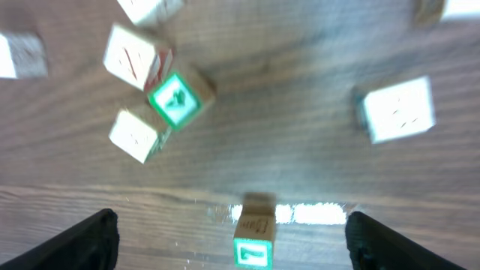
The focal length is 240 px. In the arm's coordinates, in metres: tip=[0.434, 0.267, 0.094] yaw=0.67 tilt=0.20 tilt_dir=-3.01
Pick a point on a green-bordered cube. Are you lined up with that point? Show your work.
Green-bordered cube: pixel (253, 237)
Going straight down, the gripper lands at: (261, 138)
Offset right in the picture ≈ 0.000 m
Offset up in the picture ≈ -0.070 m
Picture right, in the arm's axes = (cos(yaw), sin(yaw)) = (cos(0.67), sin(0.67)) = (0.784, 0.621)
Picture up, in the arm's axes = (-sin(yaw), cos(yaw)) = (-0.621, 0.784)
Move = offset right × picture right + offset up × picture up = 0.000 × (0.784, 0.621) + (-0.070) × (-0.621, 0.784) = (0.043, -0.055) m
New position = tip + move = (0.434, 0.267) + (0.043, -0.055) = (0.477, 0.212) m
Distance to move = √(0.043² + (-0.055)²) = 0.070 m
Lined up (within 0.02 m)? 0.070 ≥ 0.02, so no
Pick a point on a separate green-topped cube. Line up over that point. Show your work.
Separate green-topped cube: pixel (181, 97)
Going straight down, the gripper lands at: (261, 138)
Offset right in the picture ≈ -0.051 m
Offset up in the picture ≈ 0.035 m
Picture right, in the arm's axes = (cos(yaw), sin(yaw)) = (cos(0.67), sin(0.67)) = (0.784, 0.621)
Picture up, in the arm's axes = (-sin(yaw), cos(yaw)) = (-0.621, 0.784)
Move = offset right × picture right + offset up × picture up = -0.051 × (0.784, 0.621) + 0.035 × (-0.621, 0.784) = (-0.062, -0.004) m
New position = tip + move = (0.434, 0.267) + (-0.062, -0.004) = (0.372, 0.263) m
Distance to move = √((-0.062)² + (-0.004)²) = 0.062 m
Lined up already (within 0.02 m)? 0.062 ≥ 0.02, so no
